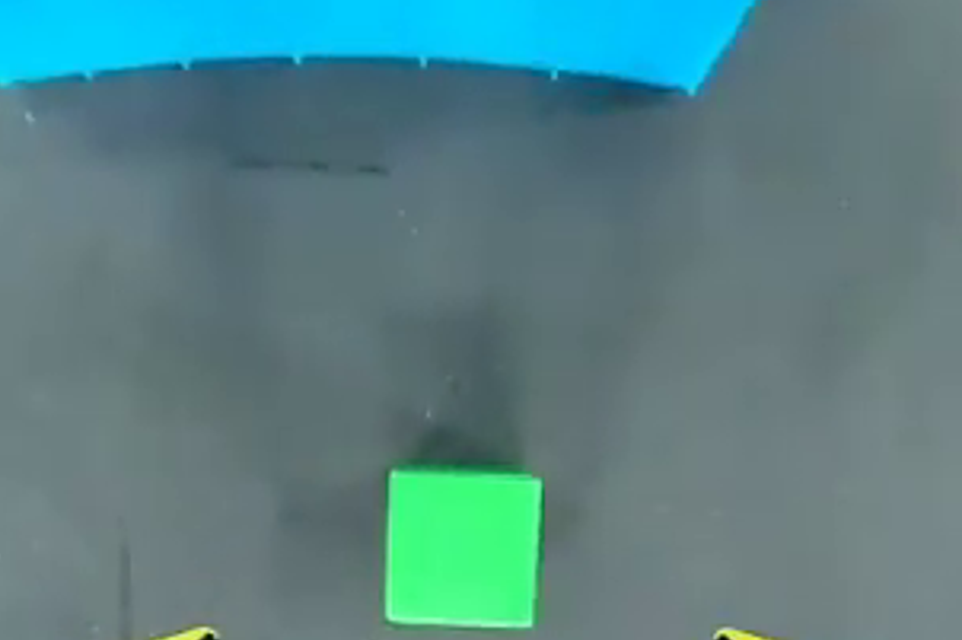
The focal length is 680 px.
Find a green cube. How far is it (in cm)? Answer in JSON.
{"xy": [463, 523], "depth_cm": 12.5}
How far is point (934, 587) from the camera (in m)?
0.155
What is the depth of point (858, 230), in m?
0.160
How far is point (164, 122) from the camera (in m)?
0.156
